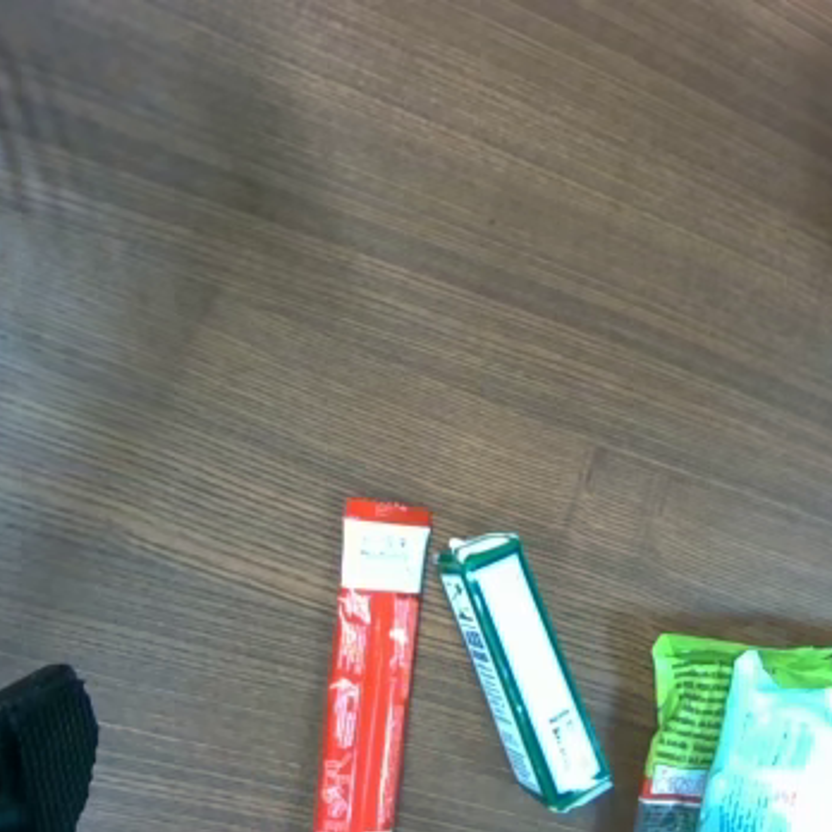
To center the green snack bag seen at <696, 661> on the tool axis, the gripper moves 8.5 cm to the right and 14.4 cm down.
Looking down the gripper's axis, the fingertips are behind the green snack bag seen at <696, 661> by 16.6 cm.
